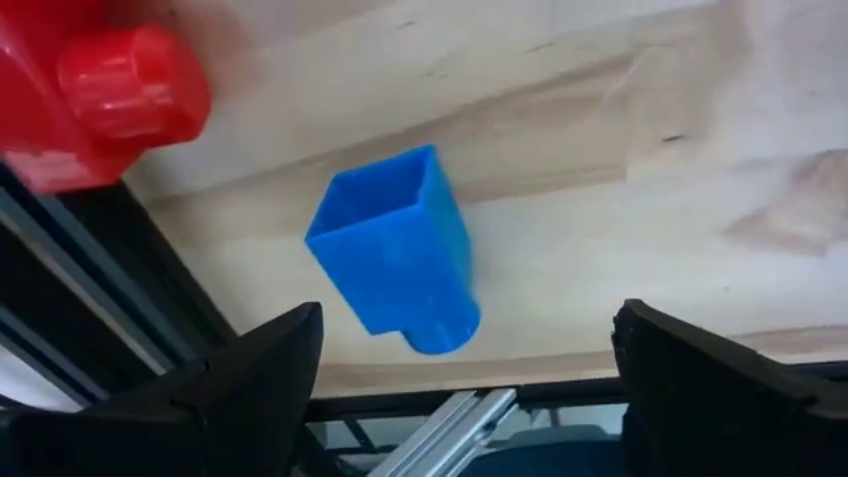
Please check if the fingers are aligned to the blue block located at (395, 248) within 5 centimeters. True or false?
True
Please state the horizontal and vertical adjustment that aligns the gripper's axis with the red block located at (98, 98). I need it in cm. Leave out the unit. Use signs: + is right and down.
-8.1, -5.3
